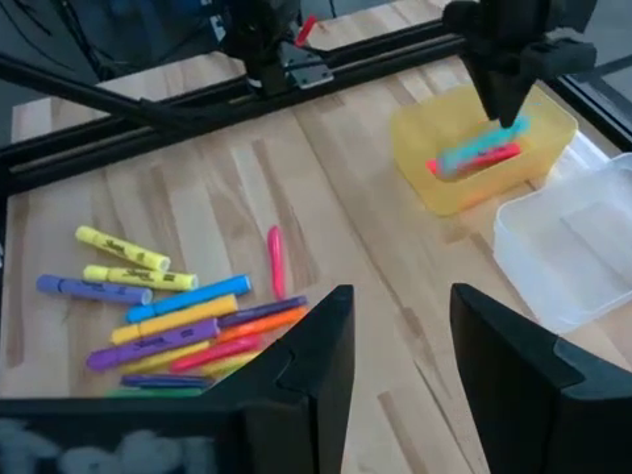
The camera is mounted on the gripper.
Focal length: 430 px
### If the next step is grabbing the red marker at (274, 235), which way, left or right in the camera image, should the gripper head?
left

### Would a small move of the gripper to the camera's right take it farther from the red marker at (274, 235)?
yes

